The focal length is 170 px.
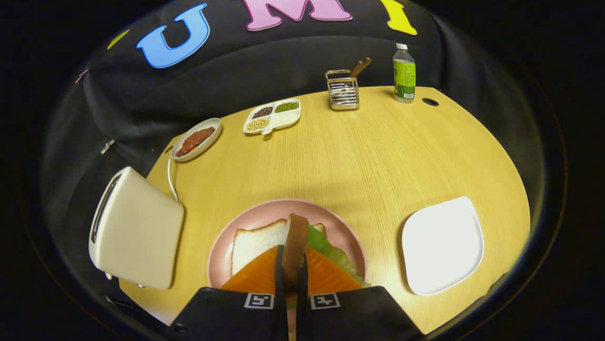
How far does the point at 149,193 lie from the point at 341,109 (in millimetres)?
461

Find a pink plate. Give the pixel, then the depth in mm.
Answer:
(269, 209), 230 mm

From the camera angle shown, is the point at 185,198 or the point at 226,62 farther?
the point at 226,62

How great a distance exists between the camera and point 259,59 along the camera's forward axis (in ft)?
1.457

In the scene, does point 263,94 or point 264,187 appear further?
point 263,94

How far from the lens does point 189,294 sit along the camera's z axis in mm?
158

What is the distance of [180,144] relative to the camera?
1.594 feet

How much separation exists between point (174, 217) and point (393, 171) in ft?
1.293

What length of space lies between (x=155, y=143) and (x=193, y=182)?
642 mm

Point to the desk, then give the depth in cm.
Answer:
(374, 158), 28.3 cm

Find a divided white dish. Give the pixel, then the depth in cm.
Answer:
(272, 116), 43.9 cm

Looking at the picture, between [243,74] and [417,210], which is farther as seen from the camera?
[243,74]

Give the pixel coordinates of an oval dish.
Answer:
[197,140]

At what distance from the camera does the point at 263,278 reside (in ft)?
0.279

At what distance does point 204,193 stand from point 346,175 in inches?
10.86

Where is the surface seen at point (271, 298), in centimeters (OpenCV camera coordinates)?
(-1.5, 7.1, 6.0)

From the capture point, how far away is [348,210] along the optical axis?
22.8 centimetres

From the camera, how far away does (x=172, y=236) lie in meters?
0.216

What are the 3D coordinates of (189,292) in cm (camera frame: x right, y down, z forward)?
(-18.4, 22.5, 16.0)

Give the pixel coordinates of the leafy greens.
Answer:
[329,250]

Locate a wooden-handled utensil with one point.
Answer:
(359, 67)

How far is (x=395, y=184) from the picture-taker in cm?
23.8

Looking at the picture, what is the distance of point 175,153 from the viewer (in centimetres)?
45.1
